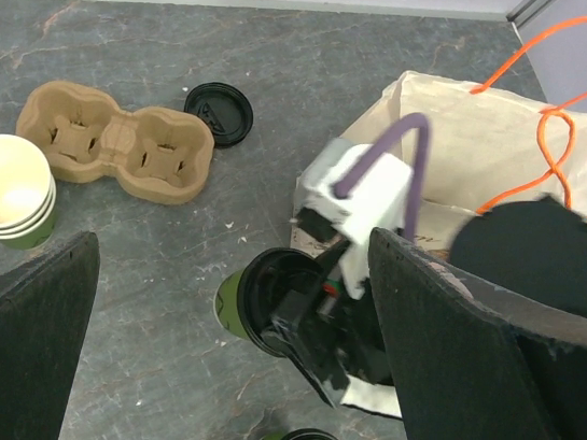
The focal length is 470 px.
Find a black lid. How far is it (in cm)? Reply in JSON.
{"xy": [215, 101], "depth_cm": 63.4}
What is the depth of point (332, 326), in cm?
26.7
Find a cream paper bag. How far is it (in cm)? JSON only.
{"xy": [486, 160], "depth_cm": 52.2}
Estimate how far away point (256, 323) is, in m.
0.360
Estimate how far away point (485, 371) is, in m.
0.079
